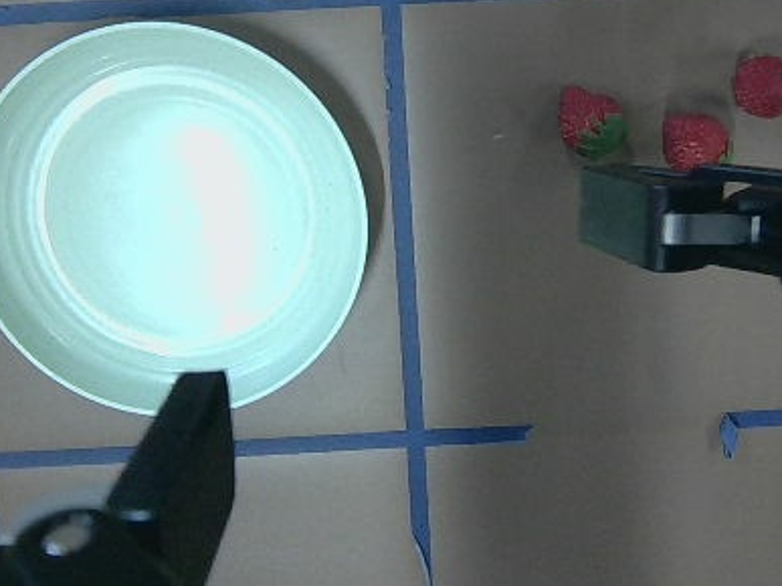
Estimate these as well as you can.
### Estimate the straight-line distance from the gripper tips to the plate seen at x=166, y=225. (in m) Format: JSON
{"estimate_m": 0.358}

